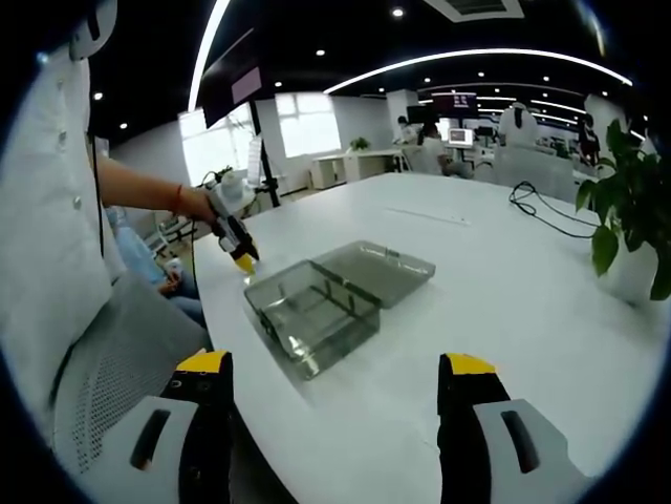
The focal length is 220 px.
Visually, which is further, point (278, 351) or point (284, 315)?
point (284, 315)

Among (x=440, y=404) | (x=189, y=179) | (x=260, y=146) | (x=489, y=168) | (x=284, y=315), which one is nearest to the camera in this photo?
(x=440, y=404)

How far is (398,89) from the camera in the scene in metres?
4.58

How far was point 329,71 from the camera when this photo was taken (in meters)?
3.76

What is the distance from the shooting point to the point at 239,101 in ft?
2.42

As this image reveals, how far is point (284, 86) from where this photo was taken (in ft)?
13.67

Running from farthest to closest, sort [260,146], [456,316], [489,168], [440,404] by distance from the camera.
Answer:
1. [489,168]
2. [260,146]
3. [456,316]
4. [440,404]

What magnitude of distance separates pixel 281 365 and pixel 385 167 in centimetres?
448.4

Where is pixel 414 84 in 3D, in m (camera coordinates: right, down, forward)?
(2.066, -4.535, 4.272)

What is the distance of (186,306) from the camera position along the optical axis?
84.3 cm

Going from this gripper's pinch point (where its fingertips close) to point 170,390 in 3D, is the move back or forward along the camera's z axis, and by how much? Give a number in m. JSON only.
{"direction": "back", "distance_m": 0.064}

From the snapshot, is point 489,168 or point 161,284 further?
point 489,168

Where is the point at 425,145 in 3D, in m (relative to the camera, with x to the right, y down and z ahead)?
(0.893, -1.119, 1.904)

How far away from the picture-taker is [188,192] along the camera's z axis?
1.054 ft

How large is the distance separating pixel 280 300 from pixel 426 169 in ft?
7.22

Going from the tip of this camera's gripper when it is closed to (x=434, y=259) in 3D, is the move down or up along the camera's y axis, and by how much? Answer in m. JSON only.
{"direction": "up", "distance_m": 0.056}

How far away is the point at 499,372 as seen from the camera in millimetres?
160

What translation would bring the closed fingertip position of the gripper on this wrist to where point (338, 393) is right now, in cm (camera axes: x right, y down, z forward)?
(-0.2, 7.3, 6.5)

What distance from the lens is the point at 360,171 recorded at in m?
3.86

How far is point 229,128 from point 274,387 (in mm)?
5306

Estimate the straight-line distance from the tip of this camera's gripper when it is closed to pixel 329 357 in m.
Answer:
0.10

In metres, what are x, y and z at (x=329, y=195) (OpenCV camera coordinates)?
(-0.029, -0.271, 0.962)

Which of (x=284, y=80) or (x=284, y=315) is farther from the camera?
(x=284, y=80)

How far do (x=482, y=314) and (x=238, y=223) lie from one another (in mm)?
471

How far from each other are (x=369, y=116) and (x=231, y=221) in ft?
21.96

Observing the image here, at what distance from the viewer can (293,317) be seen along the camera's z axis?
0.30 m

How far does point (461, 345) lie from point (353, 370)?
124 millimetres
